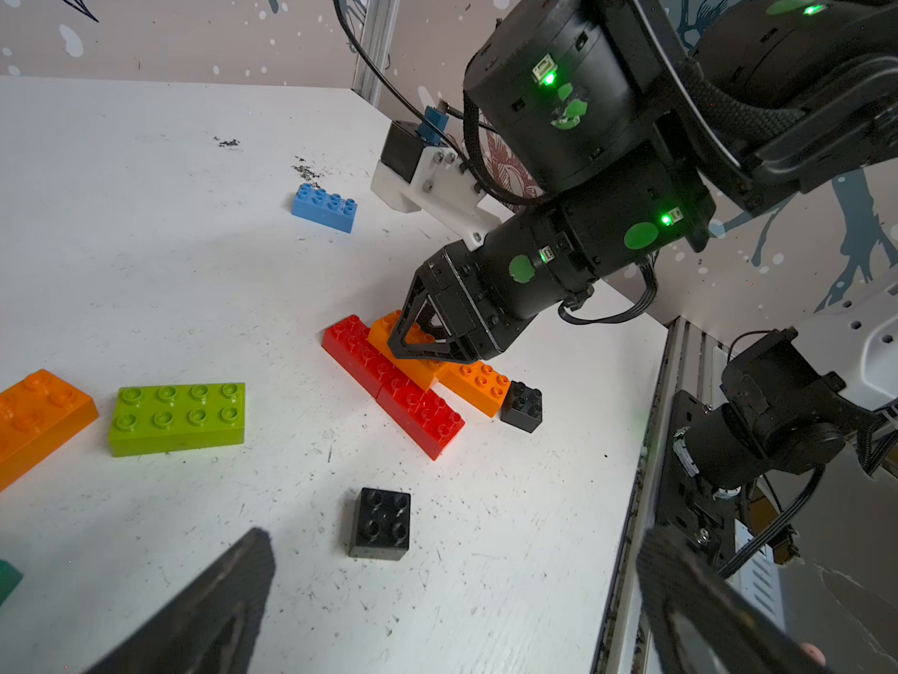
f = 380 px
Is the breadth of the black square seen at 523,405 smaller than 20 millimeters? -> No
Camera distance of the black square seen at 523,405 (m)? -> 0.328 meters
